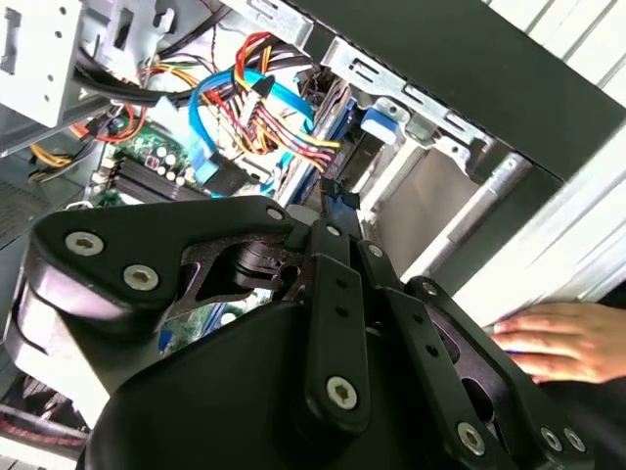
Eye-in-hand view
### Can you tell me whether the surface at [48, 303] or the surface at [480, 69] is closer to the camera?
The surface at [48, 303]

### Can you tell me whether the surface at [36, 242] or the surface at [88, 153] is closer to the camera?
The surface at [36, 242]

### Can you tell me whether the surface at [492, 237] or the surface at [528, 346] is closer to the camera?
The surface at [492, 237]

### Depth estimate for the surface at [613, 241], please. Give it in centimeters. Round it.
About 38 cm

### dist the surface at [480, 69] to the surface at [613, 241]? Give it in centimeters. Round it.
About 33 cm

